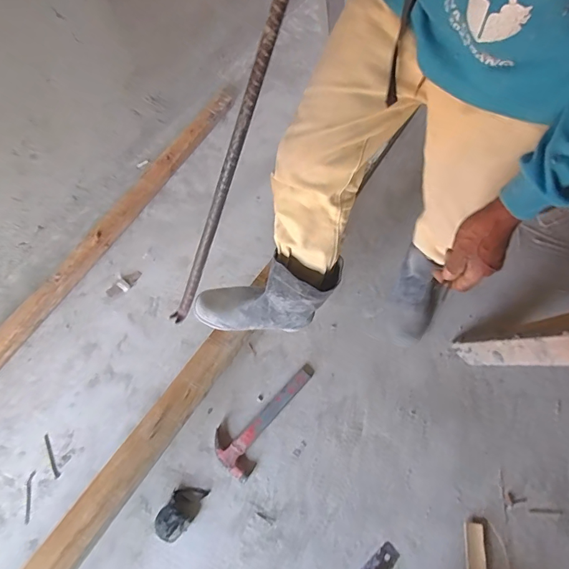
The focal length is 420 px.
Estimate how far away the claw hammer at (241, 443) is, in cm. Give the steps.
Edge pixels: (307, 363), (235, 478)
True size across the line of sight ~ 32.3 cm
Size in pixels = sqrt((307 - 235)**2 + (478 - 363)**2) = 136 px
Depth = focal length * true size / size in pixels = 420 * 32.3 / 136 = 99.7 cm
